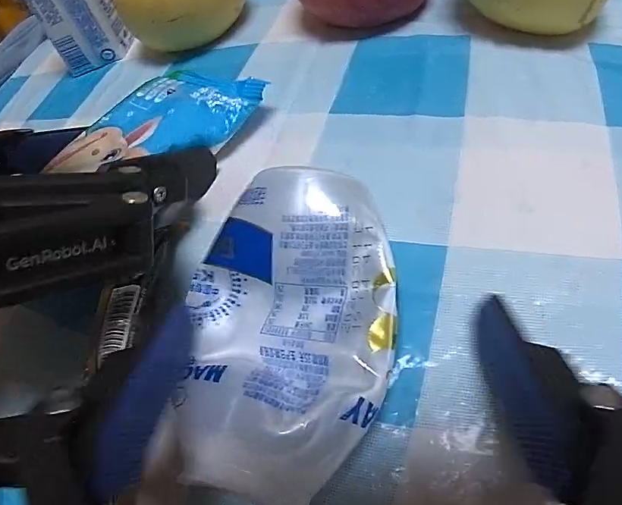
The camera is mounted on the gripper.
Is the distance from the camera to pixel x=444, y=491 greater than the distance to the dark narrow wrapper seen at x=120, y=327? No.
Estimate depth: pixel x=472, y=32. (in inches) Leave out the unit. 7.6
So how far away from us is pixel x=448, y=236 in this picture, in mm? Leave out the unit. 142
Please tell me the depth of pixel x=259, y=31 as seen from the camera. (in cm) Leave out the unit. 24.2
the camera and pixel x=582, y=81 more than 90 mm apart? Yes.
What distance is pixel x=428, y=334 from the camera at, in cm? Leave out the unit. 12.8
